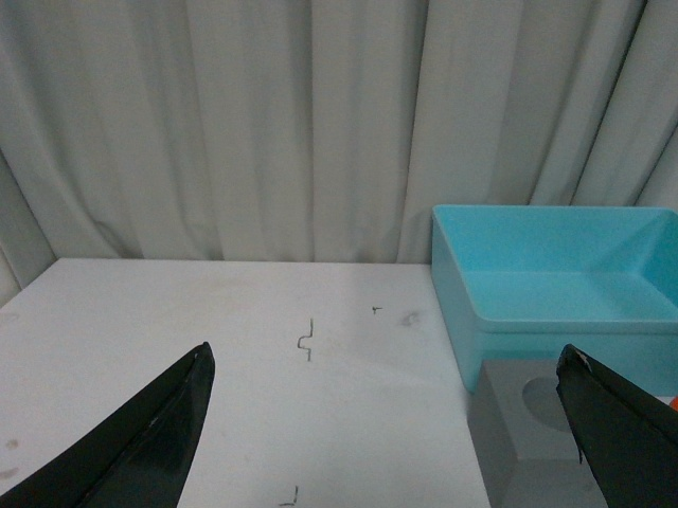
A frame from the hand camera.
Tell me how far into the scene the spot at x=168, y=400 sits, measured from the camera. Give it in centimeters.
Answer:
It's roughly 7.9 cm from the lens.
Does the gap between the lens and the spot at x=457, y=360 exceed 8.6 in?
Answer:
yes
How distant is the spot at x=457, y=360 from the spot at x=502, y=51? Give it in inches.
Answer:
roughly 13.0 in
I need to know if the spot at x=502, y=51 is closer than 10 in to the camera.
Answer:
no
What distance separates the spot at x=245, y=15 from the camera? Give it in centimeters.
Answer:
Looks like 43.8 cm.
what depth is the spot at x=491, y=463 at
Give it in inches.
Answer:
Its depth is about 12.7 in.
